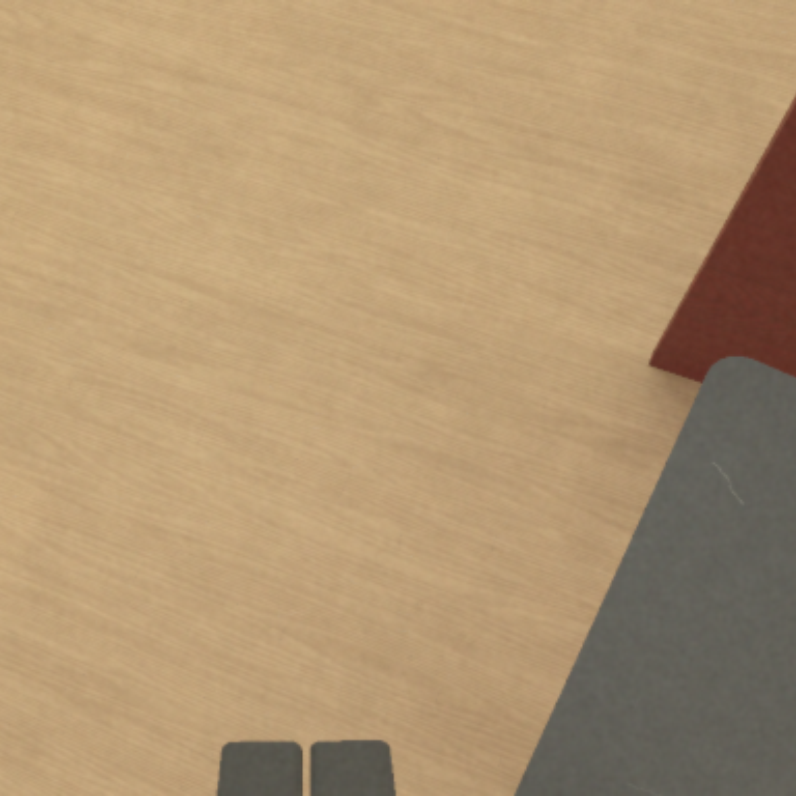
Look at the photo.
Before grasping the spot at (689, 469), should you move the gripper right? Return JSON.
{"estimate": true}
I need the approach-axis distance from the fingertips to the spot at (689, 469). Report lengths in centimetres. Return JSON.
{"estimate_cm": 23.0}
